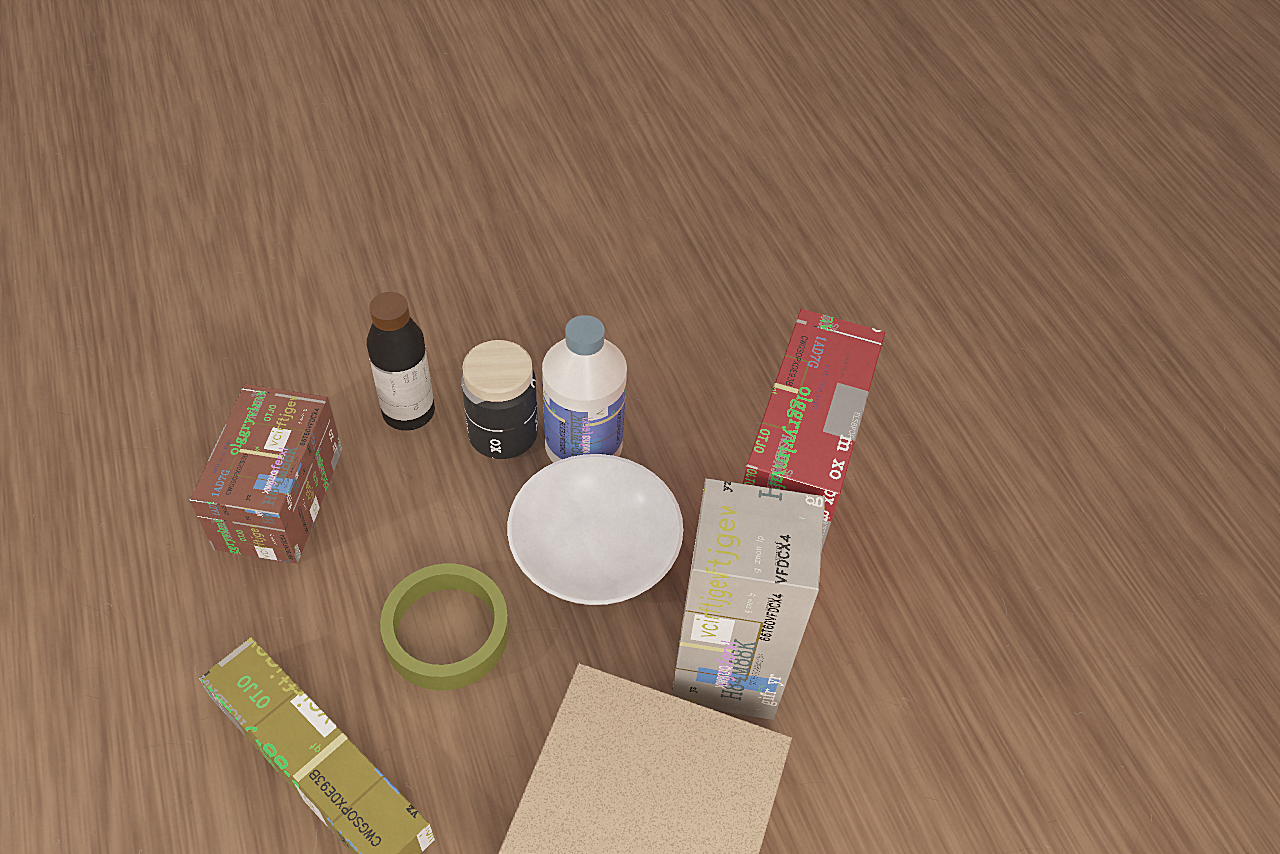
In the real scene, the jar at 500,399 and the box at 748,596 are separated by 30 cm, point to point.
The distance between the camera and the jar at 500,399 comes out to 92 cm.
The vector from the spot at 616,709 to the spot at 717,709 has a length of 10 cm.
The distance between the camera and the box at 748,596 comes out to 72 cm.
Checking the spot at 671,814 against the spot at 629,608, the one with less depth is the spot at 671,814.
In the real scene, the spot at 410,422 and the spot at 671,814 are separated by 42 cm, point to point.
